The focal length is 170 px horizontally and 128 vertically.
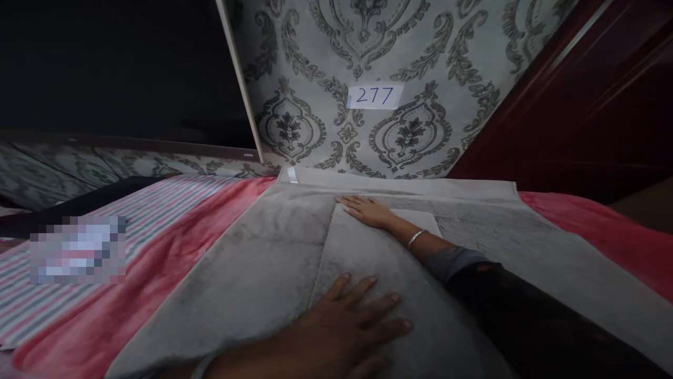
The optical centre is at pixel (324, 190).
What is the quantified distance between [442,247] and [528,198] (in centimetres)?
54.4

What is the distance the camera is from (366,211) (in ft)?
1.368

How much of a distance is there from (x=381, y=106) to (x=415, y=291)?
1.702 feet

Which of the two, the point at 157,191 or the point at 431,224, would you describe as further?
the point at 157,191

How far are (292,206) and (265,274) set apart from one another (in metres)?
0.215

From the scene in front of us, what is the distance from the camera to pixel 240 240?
357 millimetres

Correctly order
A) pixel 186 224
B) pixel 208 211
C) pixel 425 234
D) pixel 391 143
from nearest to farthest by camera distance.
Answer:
pixel 425 234
pixel 186 224
pixel 208 211
pixel 391 143

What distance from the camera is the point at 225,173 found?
0.667 m

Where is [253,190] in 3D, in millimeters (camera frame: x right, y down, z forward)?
(-220, 1, 521)

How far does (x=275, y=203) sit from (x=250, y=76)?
1.371ft

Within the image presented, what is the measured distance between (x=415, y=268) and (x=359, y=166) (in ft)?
1.314

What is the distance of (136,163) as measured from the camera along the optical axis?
0.680 meters

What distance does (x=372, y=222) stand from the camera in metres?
0.382

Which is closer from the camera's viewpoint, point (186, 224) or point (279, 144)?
point (186, 224)

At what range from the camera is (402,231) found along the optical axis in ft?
1.096

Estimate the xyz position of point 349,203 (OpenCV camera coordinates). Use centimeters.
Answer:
(6.9, 5.0, 46.0)

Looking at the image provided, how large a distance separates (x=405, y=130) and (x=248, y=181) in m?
0.505

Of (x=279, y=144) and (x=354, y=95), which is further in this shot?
(x=279, y=144)

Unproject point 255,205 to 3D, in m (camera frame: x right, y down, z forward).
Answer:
(-0.192, 0.056, 0.470)

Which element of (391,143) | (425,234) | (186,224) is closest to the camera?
(425,234)

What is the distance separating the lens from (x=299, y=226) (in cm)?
39.8

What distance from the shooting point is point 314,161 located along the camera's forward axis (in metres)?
0.582

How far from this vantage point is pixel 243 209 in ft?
1.486
